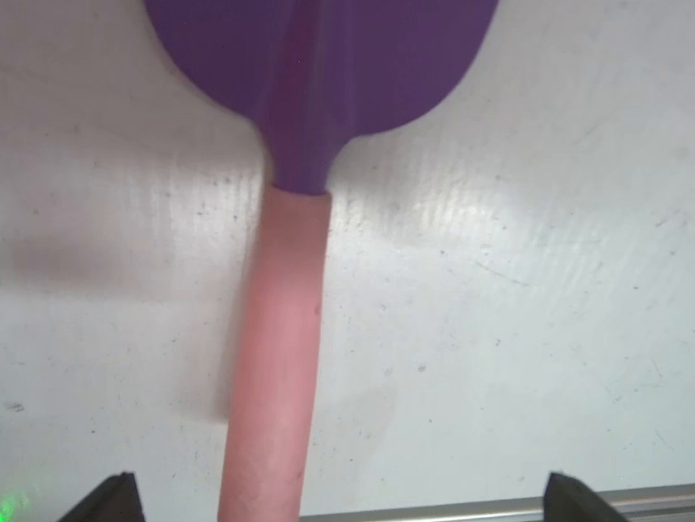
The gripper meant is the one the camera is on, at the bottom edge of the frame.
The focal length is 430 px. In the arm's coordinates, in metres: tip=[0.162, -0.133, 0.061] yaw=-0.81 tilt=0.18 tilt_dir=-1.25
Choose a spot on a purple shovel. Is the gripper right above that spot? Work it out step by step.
Purple shovel: at (297, 278)
Where the gripper would land: (321, 393)
Offset right in the image ~ -0.004 m
Offset up in the image ~ 0.034 m
Image right, in the arm's axes = (cos(yaw), sin(yaw)) = (cos(-0.81), sin(-0.81)) = (0.689, -0.724)
Image up, in the arm's axes = (-sin(yaw), cos(yaw)) = (0.724, 0.689)
Move = offset right * image right + offset up * image up = -0.004 * (0.689, -0.724) + 0.034 * (0.724, 0.689) = (0.022, 0.026) m
Target = tip + move = (0.162, -0.133) + (0.022, 0.026) = (0.184, -0.107) m
Length of the move = sqrt(0.022**2 + 0.026**2) = 0.034 m
Lined up (within 0.02 m)? 0.034 >= 0.02, so no
